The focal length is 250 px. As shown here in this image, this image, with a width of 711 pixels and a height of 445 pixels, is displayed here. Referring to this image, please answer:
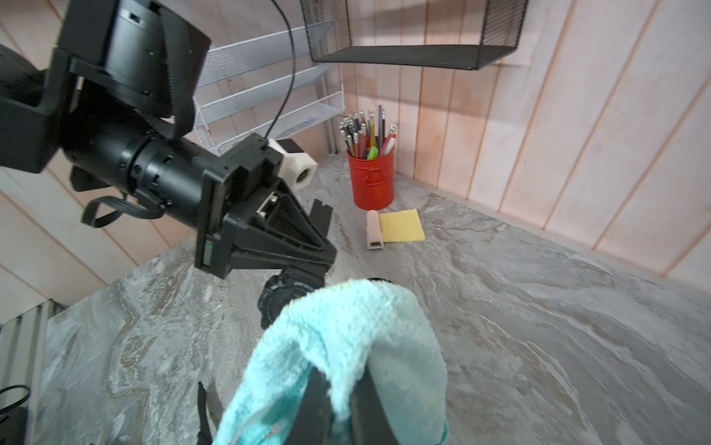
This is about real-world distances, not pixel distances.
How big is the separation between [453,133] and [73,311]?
2.630ft

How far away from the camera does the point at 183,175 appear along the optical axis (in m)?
0.169

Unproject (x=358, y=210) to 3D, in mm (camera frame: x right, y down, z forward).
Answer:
(38, -20, 551)

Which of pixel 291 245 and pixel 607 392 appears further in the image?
pixel 607 392

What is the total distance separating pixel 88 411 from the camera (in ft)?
1.089

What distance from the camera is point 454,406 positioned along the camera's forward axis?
27.4 centimetres

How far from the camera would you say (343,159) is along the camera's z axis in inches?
29.01

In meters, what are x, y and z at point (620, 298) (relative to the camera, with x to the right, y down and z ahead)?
(0.370, 0.097, 0.328)

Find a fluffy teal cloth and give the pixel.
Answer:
(346, 320)

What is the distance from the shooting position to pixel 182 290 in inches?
18.11

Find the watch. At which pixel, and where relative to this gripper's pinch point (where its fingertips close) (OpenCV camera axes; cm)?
[280, 299], offset (-5.2, 0.6, 9.8)

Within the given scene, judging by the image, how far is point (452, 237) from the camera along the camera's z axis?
451mm

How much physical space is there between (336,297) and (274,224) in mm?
117

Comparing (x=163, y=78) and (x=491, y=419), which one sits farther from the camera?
(x=491, y=419)

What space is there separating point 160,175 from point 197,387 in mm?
295

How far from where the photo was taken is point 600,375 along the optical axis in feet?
0.898

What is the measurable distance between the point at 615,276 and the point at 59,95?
0.602 meters

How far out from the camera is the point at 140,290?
0.476m
